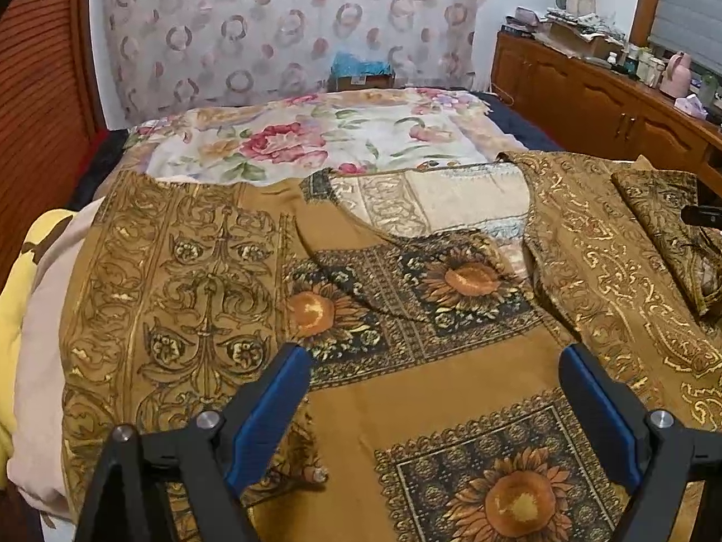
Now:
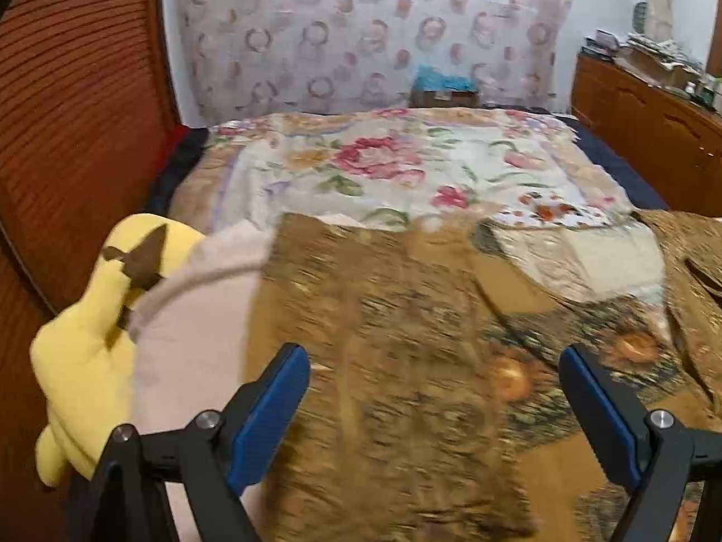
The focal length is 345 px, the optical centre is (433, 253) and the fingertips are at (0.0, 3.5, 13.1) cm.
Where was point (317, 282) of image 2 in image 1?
[137, 227]
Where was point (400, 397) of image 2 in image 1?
[192, 327]
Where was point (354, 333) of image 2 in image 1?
[162, 269]
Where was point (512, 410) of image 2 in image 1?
[309, 347]
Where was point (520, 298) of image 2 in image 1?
[342, 237]
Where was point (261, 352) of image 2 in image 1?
[79, 286]
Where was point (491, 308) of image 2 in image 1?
[305, 247]
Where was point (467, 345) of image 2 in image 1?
[268, 280]
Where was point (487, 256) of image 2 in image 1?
[316, 201]
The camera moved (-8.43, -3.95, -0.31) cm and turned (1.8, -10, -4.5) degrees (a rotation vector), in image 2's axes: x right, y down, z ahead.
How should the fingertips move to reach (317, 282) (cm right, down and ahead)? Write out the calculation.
Match in image 1: (137, 227)
Lens distortion: too large to triangulate
Depth by eye ~ 18.0 cm
Right of the camera ~ -6.3 cm
Down from the camera ~ 1.6 cm
From the fingertips = (right, down, depth) - fingertips = (-6.3, 1.6, 18.0) - (0.0, 3.5, 13.1) = (-6.3, -1.9, 4.9) cm
Between the fingers? no
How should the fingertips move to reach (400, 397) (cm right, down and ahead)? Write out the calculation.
Match in image 1: (192, 327)
Lens distortion: too large to triangulate
Depth by eye ~ 16.2 cm
Right of the camera ~ -1.7 cm
Down from the camera ~ 7.2 cm
From the fingertips = (right, down, depth) - fingertips = (-1.7, 7.2, 16.2) - (0.0, 3.5, 13.1) = (-1.7, 3.7, 3.1) cm
Between the fingers? no
